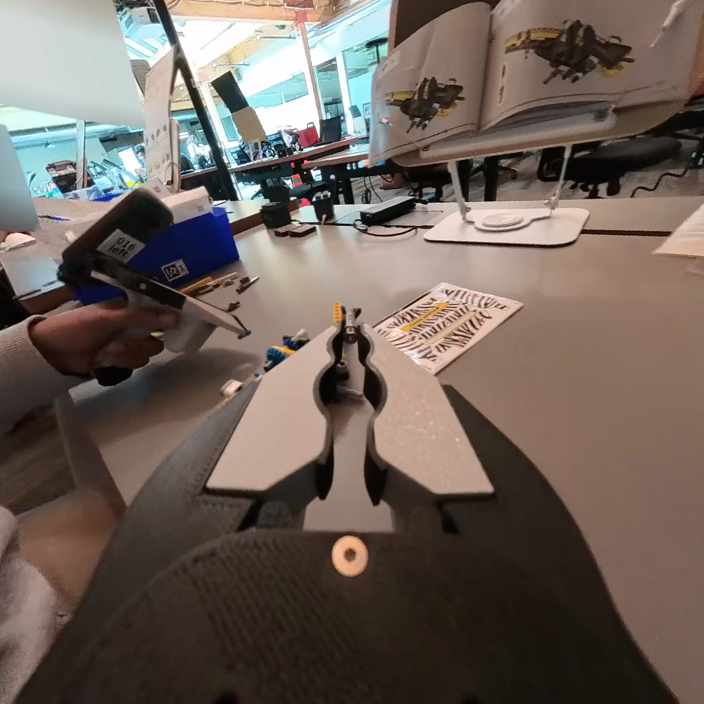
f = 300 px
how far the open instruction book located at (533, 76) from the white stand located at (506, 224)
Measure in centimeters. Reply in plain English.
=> The actual distance between the open instruction book located at (533, 76) and the white stand located at (506, 224) is close to 19.7 centimeters.
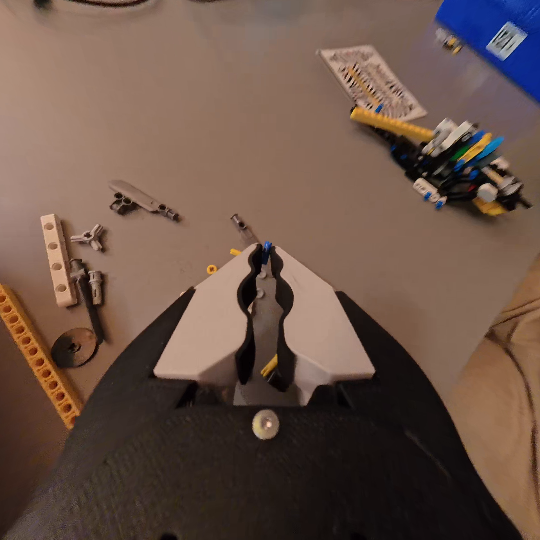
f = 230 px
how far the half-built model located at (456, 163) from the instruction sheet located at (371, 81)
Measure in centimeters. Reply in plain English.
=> The actual distance between the half-built model located at (456, 163) and the instruction sheet located at (371, 81) is close to 17.3 centimeters.
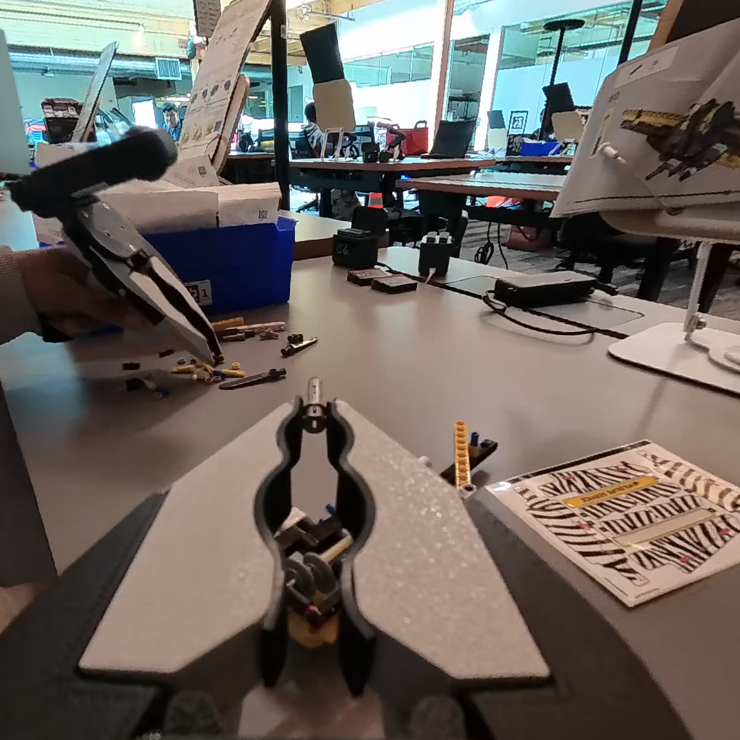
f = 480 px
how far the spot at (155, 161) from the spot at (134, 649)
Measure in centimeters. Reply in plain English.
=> The actual distance between the spot at (155, 161) and the spot at (134, 649) is close to 37.7 centimeters.
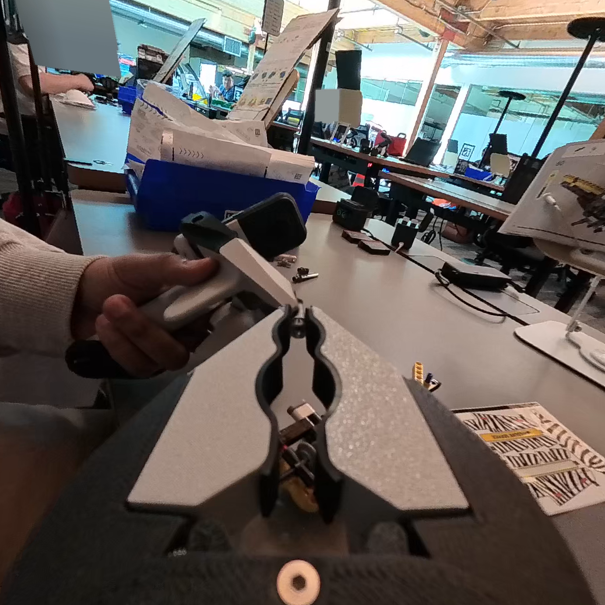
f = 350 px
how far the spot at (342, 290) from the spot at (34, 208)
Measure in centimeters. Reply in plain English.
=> The actual distance between the spot at (342, 290) and the spot at (34, 208) is close to 69.2 centimeters.
